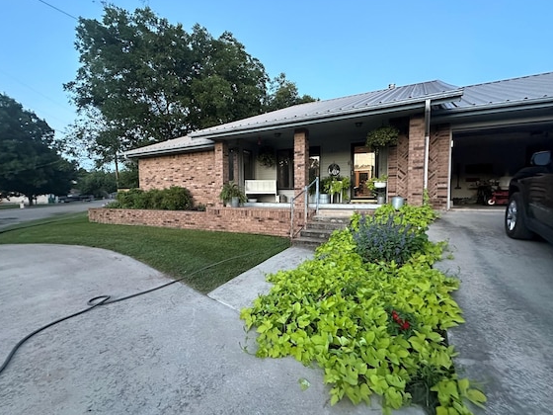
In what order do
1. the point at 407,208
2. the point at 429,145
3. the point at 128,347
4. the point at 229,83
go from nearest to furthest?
the point at 128,347 < the point at 407,208 < the point at 429,145 < the point at 229,83

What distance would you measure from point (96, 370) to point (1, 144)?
3850cm

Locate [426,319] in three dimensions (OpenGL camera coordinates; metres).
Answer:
(1.28, -0.96, -2.15)

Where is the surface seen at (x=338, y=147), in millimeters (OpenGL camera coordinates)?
(2160, 2067, -8955)

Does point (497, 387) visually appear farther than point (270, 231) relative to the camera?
No

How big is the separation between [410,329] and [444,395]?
0.60m

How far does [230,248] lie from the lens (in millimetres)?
5793

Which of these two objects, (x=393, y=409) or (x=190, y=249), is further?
(x=190, y=249)

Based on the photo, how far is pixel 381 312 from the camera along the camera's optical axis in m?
2.15

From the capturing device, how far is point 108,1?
18.9 m

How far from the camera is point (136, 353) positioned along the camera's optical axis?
2.39 metres

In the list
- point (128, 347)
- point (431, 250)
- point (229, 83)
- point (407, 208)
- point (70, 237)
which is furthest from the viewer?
point (229, 83)

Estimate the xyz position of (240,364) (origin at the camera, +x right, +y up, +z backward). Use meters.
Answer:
(-0.29, -1.29, -2.14)

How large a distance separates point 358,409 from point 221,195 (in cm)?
709

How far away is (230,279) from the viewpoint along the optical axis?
405 cm

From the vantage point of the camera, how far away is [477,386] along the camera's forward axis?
1533 millimetres

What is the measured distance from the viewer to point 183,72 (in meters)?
20.8

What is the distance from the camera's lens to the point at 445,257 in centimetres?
340

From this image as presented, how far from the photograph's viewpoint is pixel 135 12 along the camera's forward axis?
1953 centimetres

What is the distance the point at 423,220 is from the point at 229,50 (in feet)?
67.8

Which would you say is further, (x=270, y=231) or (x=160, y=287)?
(x=270, y=231)

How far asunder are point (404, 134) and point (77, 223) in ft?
42.7

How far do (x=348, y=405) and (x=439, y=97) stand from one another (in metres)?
5.78
